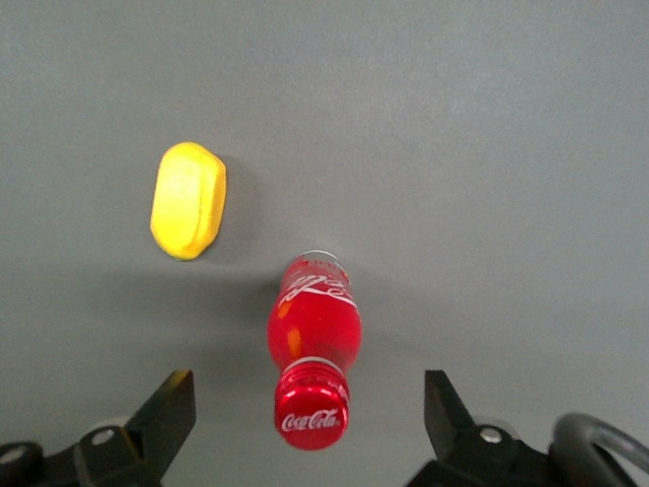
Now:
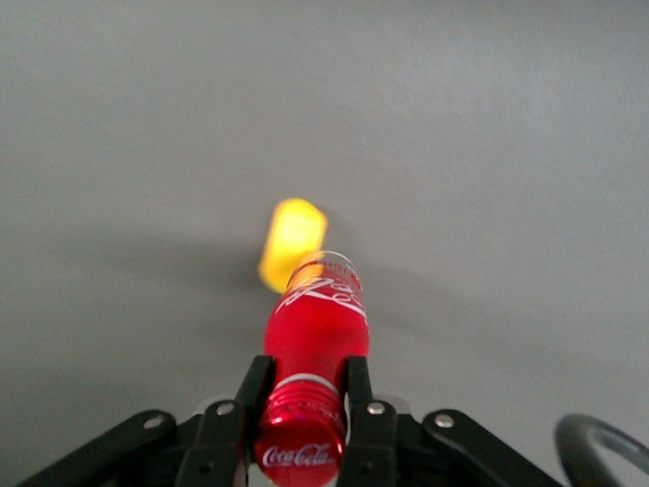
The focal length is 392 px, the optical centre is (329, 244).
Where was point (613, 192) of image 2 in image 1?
[548, 109]
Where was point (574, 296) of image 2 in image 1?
[519, 235]
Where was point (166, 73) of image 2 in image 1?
out of view
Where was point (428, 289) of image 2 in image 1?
[350, 239]
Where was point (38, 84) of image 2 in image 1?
out of view
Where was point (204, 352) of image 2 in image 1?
[87, 340]
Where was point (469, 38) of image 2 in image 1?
out of view
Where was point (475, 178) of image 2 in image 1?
[390, 101]
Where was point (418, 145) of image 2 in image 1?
[320, 65]
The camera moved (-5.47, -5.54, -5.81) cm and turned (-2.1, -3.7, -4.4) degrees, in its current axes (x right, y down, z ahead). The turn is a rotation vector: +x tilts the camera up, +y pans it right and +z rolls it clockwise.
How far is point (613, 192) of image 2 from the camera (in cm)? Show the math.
Match in image 1: (548, 109)
Lens distortion: small
Corrected for the turn = (548, 109) rotated by (2.1, 3.7, 4.4) degrees = (597, 106)
Disparity in y = 106 − 192 = -86 px
Pixels from centre = 106 − 244 = -138 px
Depth = (focal length × move down − pixels from centre × move ahead) ÷ disparity = (392 × (-5.54) − (-138) × (-5.81)) ÷ (-86) = (-2171.68 − 801.78) ÷ (-86) = -2973.46 ÷ (-86) = 34.6 cm
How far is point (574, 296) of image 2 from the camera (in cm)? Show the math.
Match in image 1: (519, 235)
Lens distortion: small
Corrected for the turn = (519, 235) rotated by (2.1, 3.7, 4.4) degrees = (552, 236)
Disparity in y = 236 − 296 = -60 px
Pixels from centre = 236 − 244 = -8 px
Depth = (focal length × move down − pixels from centre × move ahead) ÷ disparity = (392 × (-5.54) − (-8) × (-5.81)) ÷ (-60) = (-2171.68 − 46.48) ÷ (-60) = -2218.16 ÷ (-60) = 37.0 cm
